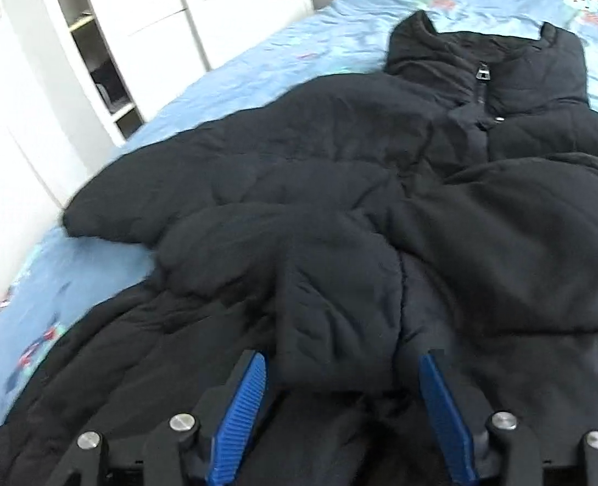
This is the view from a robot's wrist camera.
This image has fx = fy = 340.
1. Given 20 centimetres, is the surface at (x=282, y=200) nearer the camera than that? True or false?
False.
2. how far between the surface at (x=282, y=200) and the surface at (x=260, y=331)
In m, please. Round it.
0.13 metres.
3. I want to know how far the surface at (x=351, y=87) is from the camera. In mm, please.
349 millimetres.
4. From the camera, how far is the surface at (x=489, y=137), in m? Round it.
0.26 metres.
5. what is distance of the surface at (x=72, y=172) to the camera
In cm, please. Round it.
131 centimetres.
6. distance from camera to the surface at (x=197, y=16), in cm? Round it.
103 centimetres.
